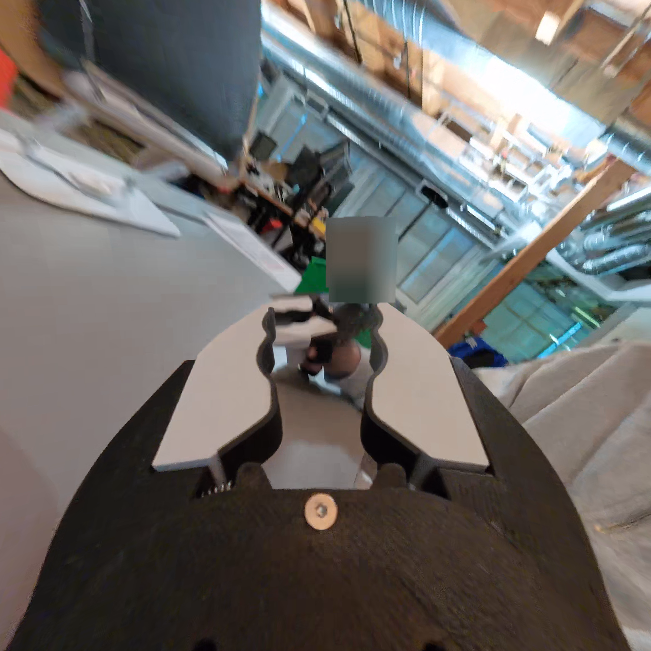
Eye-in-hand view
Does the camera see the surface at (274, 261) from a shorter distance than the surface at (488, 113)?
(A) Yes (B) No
A
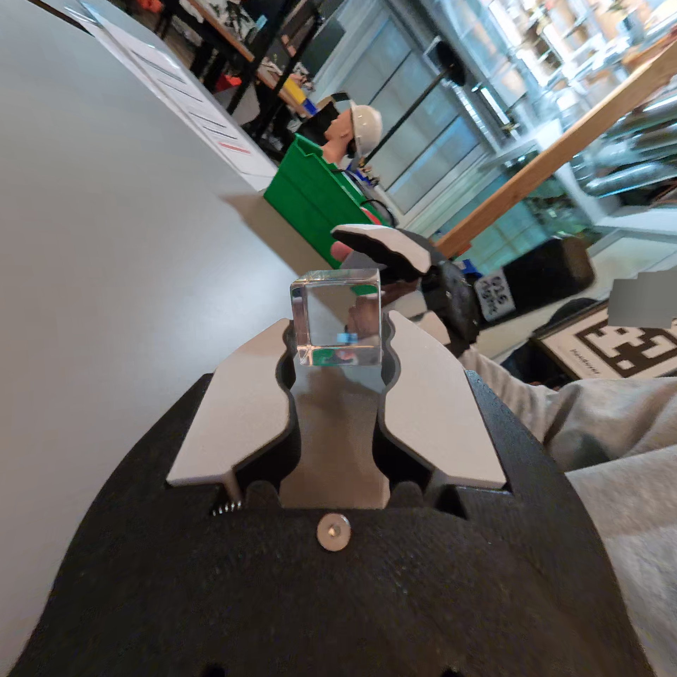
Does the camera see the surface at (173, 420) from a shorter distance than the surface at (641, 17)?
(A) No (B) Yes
B
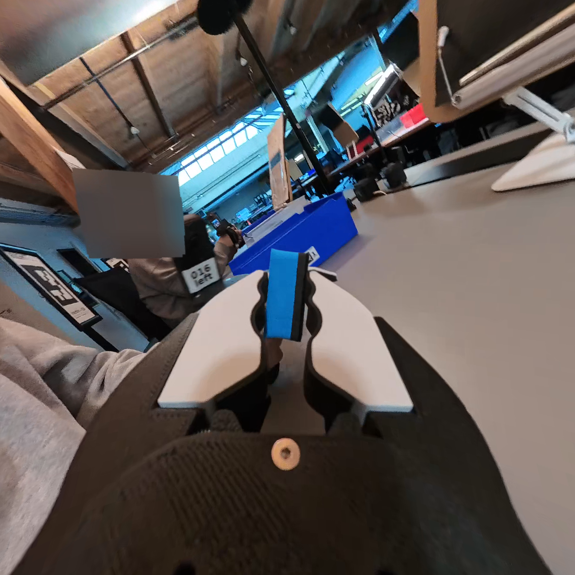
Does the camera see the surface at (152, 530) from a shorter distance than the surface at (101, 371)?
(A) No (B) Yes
B
